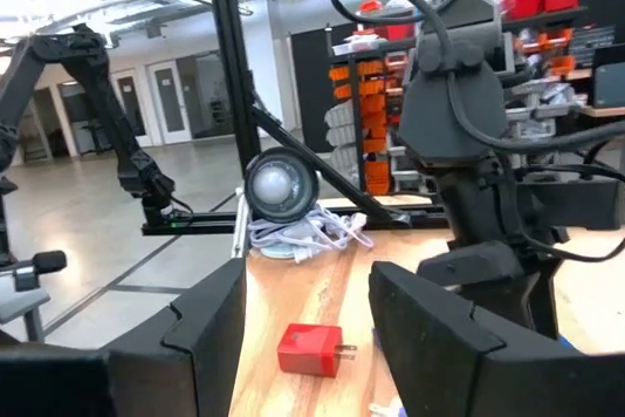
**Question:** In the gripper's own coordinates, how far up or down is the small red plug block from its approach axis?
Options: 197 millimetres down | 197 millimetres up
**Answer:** 197 millimetres down

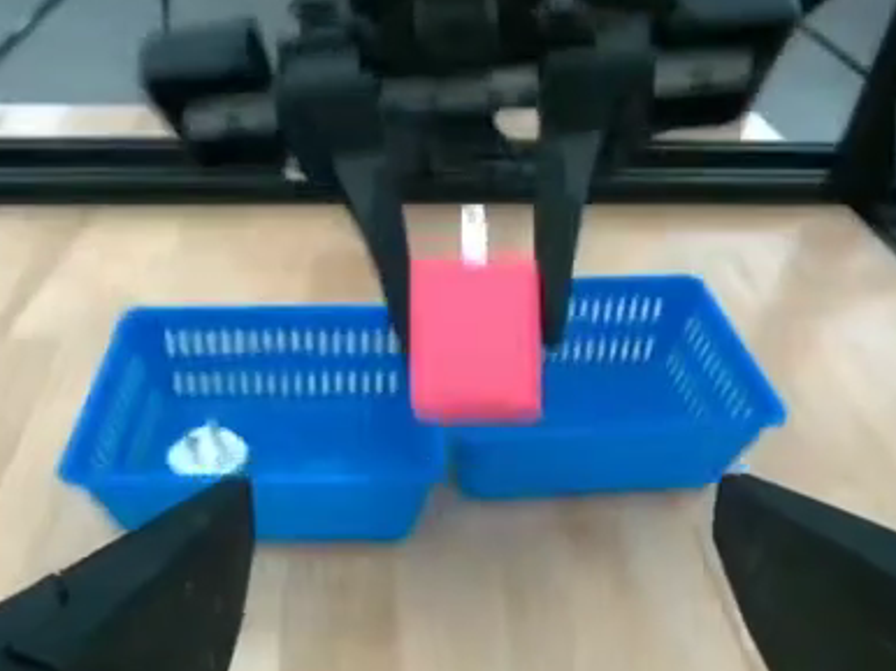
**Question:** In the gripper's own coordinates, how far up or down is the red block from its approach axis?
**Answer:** 8 millimetres up

